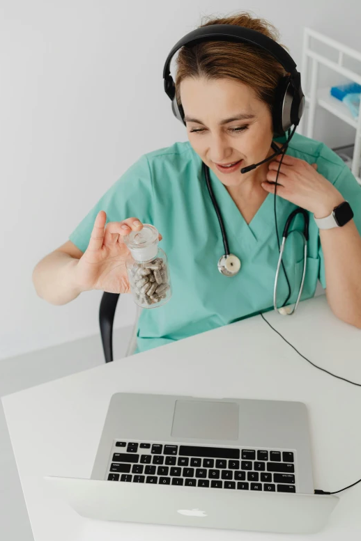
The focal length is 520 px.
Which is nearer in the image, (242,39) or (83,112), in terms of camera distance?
(242,39)

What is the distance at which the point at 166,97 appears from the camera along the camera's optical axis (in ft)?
5.76

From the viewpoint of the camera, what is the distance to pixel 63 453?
0.90 meters

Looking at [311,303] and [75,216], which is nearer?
[311,303]

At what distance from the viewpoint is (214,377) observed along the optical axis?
103cm

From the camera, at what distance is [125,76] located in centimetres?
169

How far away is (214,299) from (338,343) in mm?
282

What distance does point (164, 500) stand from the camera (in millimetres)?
754

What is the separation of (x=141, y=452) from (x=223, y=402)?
183mm

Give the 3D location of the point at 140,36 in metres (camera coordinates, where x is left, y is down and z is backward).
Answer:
(0.13, -0.74, -1.65)

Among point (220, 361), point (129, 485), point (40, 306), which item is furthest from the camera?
point (40, 306)

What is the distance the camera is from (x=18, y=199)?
5.74 ft

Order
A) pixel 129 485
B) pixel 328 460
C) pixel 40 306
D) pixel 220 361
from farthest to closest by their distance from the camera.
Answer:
pixel 40 306 > pixel 220 361 > pixel 328 460 > pixel 129 485

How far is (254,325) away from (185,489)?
0.48 m

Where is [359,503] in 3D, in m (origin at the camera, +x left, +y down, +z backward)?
(-0.28, 0.36, -0.82)

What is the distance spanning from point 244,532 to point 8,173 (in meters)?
1.32

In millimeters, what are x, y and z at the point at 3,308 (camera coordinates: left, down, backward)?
(657, 139, -1942)

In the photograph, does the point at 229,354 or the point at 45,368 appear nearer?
the point at 229,354

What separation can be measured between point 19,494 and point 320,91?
1743 millimetres

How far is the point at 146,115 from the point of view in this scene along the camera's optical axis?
1785 mm

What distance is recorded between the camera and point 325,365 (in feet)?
3.44

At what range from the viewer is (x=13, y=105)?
5.23ft

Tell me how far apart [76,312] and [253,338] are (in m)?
1.10
